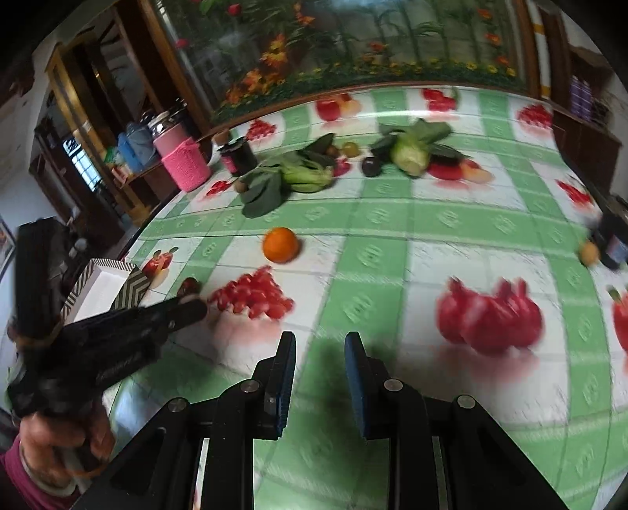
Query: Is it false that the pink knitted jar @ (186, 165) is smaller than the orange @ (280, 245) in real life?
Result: yes
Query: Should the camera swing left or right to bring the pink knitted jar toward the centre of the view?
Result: left
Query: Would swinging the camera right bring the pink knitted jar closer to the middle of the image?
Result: no
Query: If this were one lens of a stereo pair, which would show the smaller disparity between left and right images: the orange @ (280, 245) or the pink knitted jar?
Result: the pink knitted jar
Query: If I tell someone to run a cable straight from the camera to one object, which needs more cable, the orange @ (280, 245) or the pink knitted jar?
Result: the pink knitted jar
